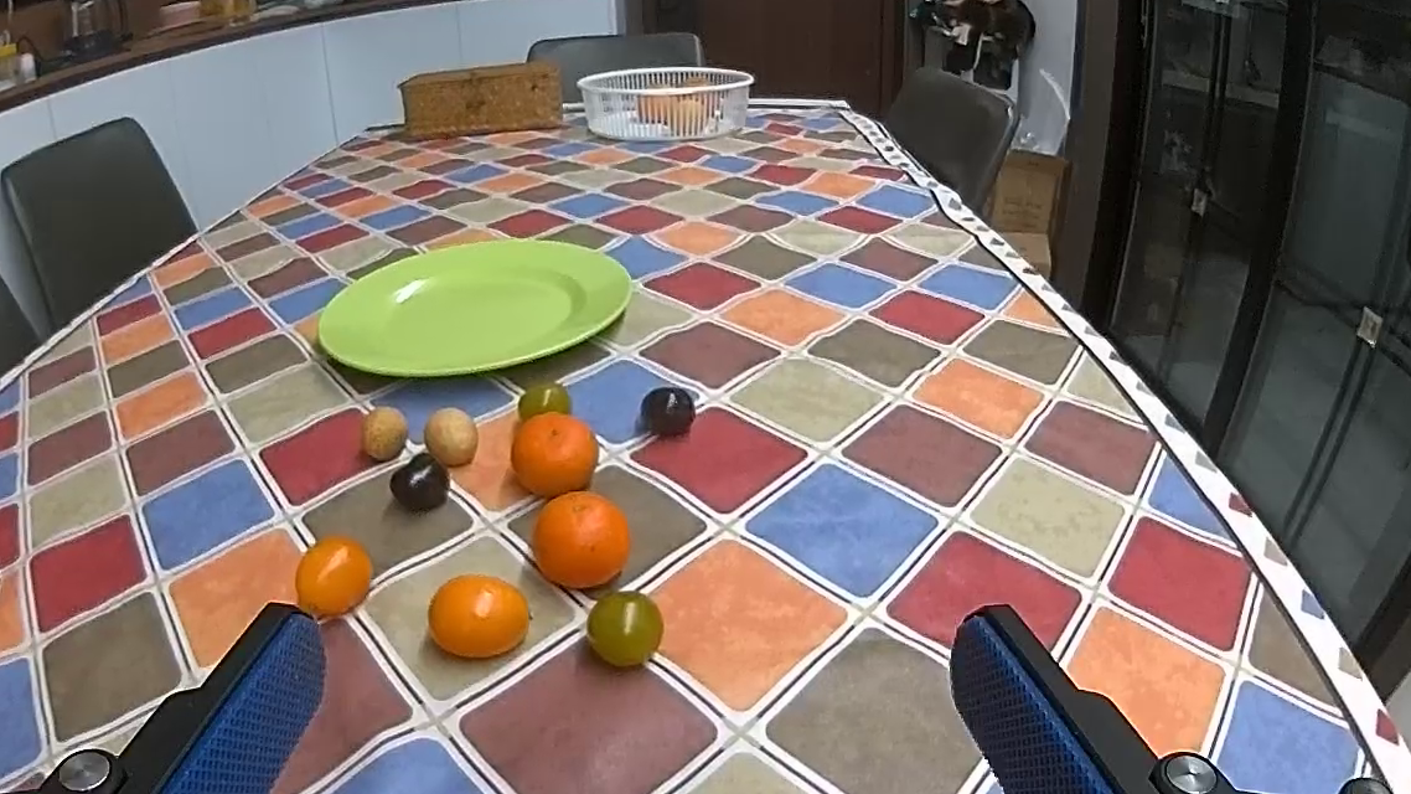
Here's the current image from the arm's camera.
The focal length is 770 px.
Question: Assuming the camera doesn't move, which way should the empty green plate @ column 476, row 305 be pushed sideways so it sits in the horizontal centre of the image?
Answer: Right

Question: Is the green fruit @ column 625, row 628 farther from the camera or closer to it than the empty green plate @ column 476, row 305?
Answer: Closer

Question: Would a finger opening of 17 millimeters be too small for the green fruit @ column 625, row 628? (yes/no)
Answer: Yes

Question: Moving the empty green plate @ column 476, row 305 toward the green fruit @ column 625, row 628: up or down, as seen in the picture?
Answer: Down

